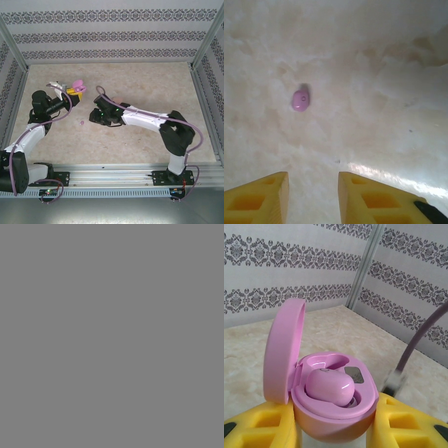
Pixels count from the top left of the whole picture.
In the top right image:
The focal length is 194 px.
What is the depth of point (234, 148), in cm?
28.6
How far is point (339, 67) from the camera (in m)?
0.170
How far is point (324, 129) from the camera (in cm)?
18.9
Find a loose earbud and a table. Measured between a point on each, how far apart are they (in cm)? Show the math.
Loose earbud: at (301, 100), depth ≈ 18.6 cm
Table: at (401, 111), depth ≈ 14.6 cm
Difference across the image ≈ 7.9 cm
Depth difference = 18.6 - 14.6 = 4.0 cm
Total distance = √(difference across the image² + depth difference²) = √(7.9² + 4.0²) = 8.9 cm
